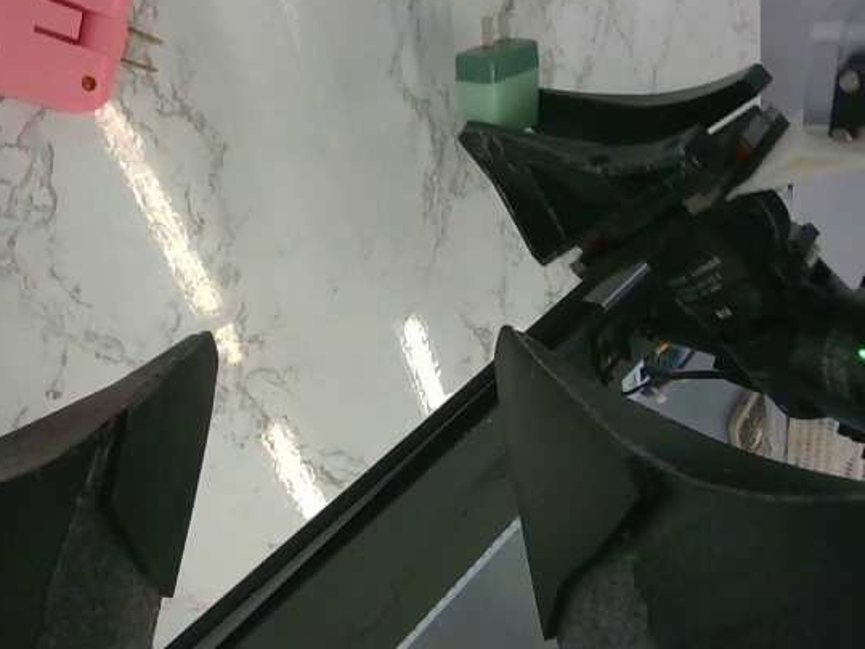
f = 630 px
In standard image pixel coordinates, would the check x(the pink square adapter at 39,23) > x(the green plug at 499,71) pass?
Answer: No.
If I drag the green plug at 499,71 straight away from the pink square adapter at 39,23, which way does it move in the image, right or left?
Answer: Right.
